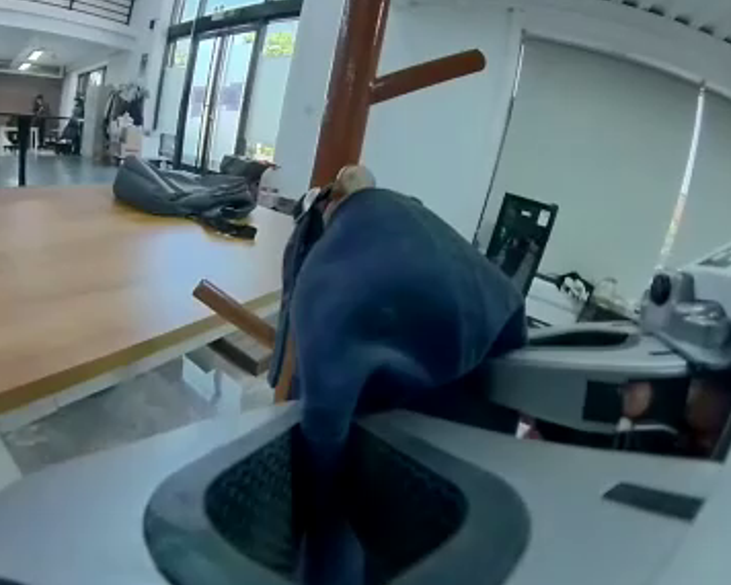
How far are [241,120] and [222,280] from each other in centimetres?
423.6

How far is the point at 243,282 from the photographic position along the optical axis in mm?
517

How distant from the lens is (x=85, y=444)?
2.670 feet

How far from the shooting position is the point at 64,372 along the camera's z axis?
0.224m

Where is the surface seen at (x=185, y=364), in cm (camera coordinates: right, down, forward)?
(-84.0, 36.6, 132.9)

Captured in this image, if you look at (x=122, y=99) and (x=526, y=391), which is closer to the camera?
(x=526, y=391)

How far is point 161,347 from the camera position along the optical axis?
1.102 feet

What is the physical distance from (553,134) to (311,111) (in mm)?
2447

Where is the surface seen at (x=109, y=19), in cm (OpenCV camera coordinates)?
(-461.0, -492.4, 316.0)

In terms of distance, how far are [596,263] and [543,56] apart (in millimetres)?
1951

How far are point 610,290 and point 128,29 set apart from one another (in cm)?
817.4

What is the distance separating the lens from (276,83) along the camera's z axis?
3.352m

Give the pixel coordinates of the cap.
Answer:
(387, 292)

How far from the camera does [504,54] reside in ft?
7.131

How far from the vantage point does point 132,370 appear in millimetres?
312

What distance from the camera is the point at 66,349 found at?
245 mm

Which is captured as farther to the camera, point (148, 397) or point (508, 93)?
point (508, 93)

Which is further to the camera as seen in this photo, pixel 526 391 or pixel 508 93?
pixel 508 93
